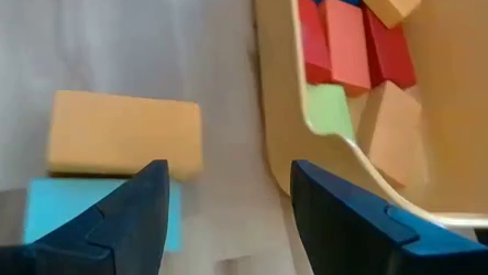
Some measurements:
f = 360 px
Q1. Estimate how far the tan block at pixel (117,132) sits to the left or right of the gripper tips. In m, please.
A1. Left: 0.043 m

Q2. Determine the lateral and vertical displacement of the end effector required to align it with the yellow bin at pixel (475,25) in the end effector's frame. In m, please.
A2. Right: 0.155 m; up: 0.030 m

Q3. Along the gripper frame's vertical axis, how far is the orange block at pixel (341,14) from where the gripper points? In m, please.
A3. Up: 0.035 m

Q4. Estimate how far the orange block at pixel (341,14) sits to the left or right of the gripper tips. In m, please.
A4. Right: 0.079 m

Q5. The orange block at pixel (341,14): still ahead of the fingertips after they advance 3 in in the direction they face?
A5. Yep

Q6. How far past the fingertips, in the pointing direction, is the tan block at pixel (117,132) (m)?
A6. 0.033 m

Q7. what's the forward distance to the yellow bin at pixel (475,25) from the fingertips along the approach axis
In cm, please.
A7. 12.3 cm

